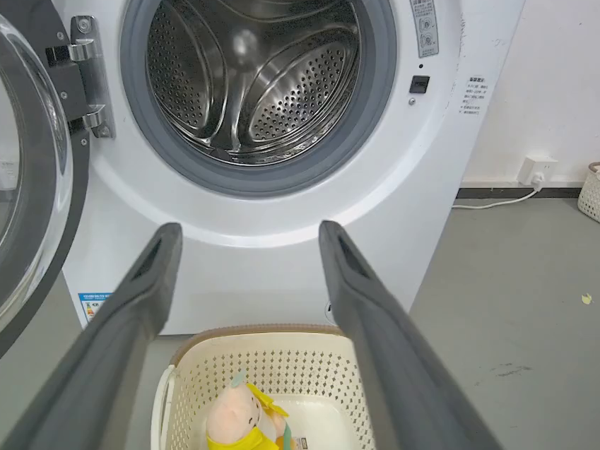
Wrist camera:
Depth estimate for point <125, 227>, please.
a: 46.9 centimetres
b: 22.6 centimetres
a: 46.9 centimetres
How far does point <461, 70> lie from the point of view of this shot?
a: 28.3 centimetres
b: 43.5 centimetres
b: 43.5 centimetres
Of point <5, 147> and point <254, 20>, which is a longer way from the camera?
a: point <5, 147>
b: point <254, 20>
b: point <254, 20>
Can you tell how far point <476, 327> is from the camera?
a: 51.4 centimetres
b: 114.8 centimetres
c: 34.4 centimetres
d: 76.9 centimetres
d: 76.9 centimetres
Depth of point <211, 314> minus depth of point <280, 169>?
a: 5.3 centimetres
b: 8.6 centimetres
b: 8.6 centimetres
